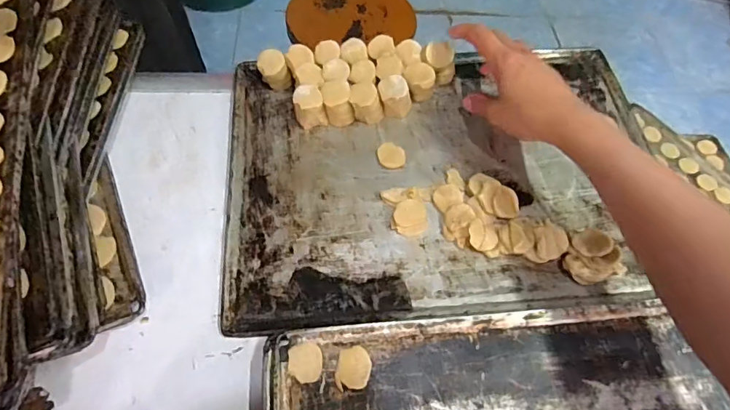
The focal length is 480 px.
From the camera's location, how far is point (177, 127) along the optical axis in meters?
0.526

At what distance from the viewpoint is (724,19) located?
2.030 meters

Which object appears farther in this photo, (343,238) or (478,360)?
(343,238)

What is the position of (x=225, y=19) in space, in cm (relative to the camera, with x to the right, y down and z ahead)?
(-51.6, -68.7, 176.2)

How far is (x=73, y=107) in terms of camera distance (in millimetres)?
446

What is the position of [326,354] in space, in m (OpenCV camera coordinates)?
(-0.031, 0.121, 0.391)

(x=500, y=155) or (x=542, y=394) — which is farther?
(x=500, y=155)

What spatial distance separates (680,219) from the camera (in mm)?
349

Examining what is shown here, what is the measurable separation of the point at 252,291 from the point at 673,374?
0.361 m

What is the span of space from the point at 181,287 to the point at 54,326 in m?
0.124

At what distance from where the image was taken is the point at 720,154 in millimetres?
833

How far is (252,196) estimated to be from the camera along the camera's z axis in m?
0.484

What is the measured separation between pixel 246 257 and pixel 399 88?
0.237m

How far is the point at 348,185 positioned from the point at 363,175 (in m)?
0.019

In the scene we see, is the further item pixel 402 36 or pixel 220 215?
pixel 402 36

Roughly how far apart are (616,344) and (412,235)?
196 millimetres

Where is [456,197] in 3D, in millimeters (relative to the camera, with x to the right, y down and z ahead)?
(93, -8, 490)

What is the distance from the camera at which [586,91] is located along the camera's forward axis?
0.580 metres

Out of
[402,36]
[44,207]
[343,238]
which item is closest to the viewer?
[44,207]

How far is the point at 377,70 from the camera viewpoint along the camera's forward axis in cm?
52.9

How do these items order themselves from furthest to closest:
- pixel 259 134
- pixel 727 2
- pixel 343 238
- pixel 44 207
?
1. pixel 727 2
2. pixel 259 134
3. pixel 343 238
4. pixel 44 207

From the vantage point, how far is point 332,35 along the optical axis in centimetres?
102.2

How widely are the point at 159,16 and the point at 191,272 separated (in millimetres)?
428
